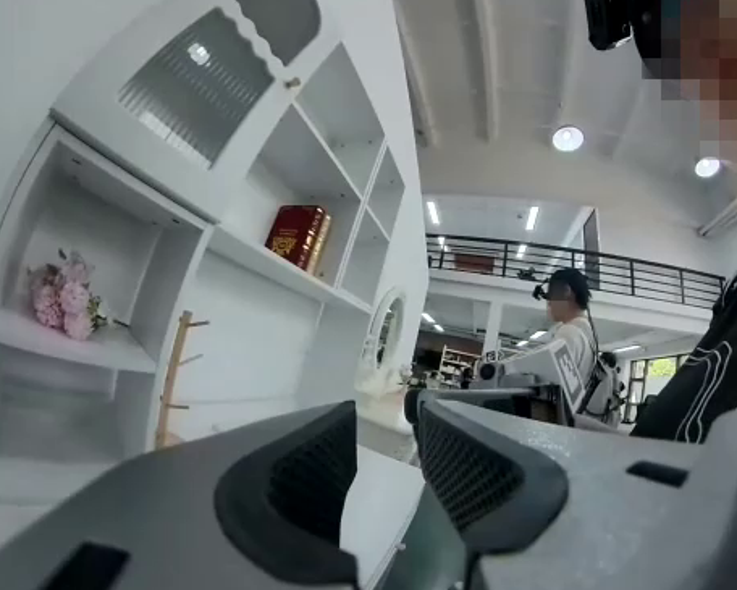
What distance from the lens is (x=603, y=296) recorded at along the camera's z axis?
320.0cm

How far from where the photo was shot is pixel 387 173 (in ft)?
3.339

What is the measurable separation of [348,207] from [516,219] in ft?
18.818

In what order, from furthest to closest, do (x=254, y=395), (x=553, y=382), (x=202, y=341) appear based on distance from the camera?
(x=254, y=395), (x=202, y=341), (x=553, y=382)

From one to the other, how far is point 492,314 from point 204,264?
429.8 centimetres

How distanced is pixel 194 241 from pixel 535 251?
5.434 metres

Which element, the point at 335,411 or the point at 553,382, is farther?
the point at 553,382

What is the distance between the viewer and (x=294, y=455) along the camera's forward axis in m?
0.062

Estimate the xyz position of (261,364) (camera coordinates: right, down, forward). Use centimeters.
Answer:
(-37.0, 24.0, 79.5)

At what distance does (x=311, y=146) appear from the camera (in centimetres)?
56.4

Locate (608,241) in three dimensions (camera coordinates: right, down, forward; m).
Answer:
(4.953, -1.069, 3.661)

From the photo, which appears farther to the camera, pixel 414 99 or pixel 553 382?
pixel 414 99

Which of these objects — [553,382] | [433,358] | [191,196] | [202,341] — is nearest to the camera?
[553,382]

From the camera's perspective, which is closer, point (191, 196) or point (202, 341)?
point (191, 196)

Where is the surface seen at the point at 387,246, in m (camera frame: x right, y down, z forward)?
(0.077, -0.204, 1.004)

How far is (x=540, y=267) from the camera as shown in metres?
4.283

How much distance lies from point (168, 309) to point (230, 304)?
0.329 meters

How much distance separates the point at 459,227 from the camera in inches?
230.08

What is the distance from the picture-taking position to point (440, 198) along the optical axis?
17.949 feet

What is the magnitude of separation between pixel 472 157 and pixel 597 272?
3.516m

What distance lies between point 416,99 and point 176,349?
534.3cm

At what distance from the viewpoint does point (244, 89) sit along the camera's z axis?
32.5 cm

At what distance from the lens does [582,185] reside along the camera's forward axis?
3.821 meters
